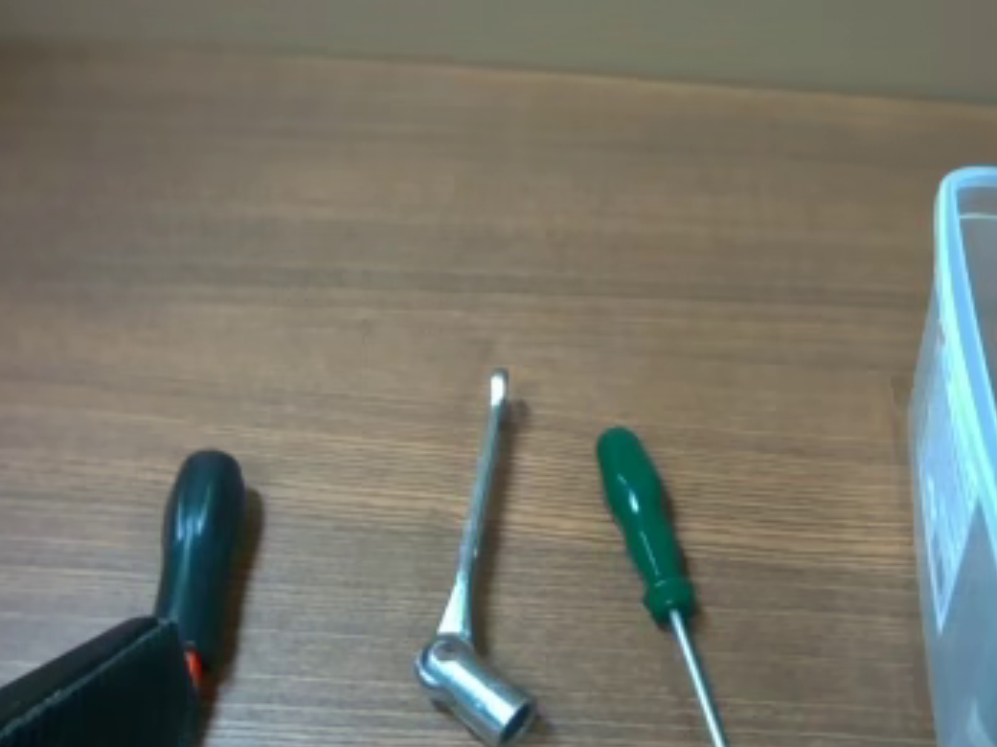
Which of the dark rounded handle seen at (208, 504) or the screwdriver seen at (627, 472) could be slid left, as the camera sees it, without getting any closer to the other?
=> the dark rounded handle
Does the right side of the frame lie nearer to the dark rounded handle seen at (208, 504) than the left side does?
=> no
